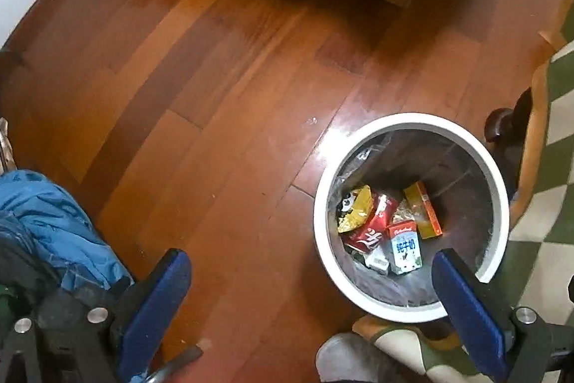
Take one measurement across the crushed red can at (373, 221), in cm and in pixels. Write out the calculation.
Actual size ~ 10.9 cm
Opposite edges: (353, 249), (391, 198)
Apparent size = sqrt((391 - 353)**2 + (249 - 198)**2) = 64 px
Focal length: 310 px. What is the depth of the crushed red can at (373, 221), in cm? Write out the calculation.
Distance from the camera = focal length * actual size / apparent size = 310 * 10.9 / 64 = 52.8 cm
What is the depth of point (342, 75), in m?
0.692
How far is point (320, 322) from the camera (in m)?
0.554
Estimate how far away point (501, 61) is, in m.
0.694
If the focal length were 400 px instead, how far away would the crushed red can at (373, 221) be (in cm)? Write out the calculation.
Distance from the camera = focal length * actual size / apparent size = 400 * 10.9 / 64 = 68.1 cm
